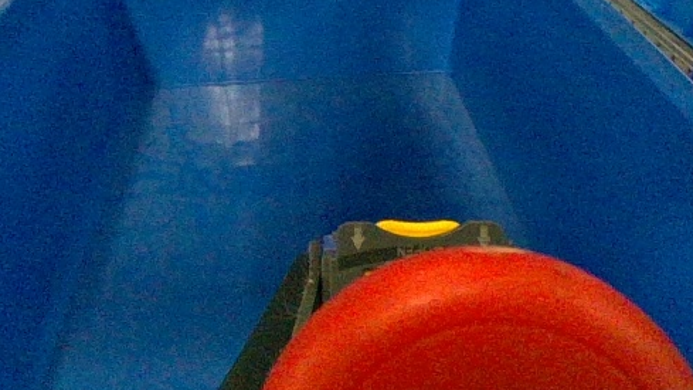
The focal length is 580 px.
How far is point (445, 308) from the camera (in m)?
0.060
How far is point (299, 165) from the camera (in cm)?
47.9
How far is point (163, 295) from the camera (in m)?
0.376
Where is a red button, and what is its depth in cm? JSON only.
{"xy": [495, 376], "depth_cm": 5.9}
